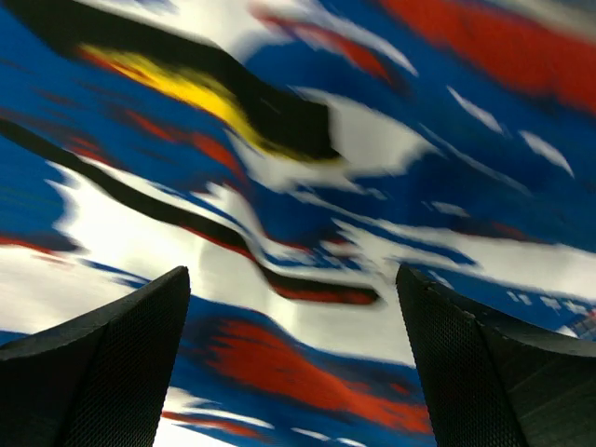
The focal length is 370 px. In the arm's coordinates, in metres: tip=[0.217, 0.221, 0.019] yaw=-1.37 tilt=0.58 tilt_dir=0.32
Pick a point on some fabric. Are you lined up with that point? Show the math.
Fabric: pixel (291, 149)
Where the gripper would land: (293, 266)
Offset right in the picture ≈ -0.001 m
Offset up in the picture ≈ 0.050 m
Picture right, in the arm's axes = (cos(yaw), sin(yaw)) = (cos(-1.37), sin(-1.37)) = (0.199, -0.980)
Picture up, in the arm's axes = (-sin(yaw), cos(yaw)) = (0.980, 0.199)
Move = offset right × picture right + offset up × picture up = -0.001 × (0.199, -0.980) + 0.050 × (0.980, 0.199) = (0.049, 0.011) m
Goal = tip + move = (0.217, 0.221) + (0.049, 0.011) = (0.266, 0.232) m
Length of the move = √(0.049² + 0.011²) = 0.050 m
Lined up (within 0.02 m)? 0.050 ≥ 0.02, so no
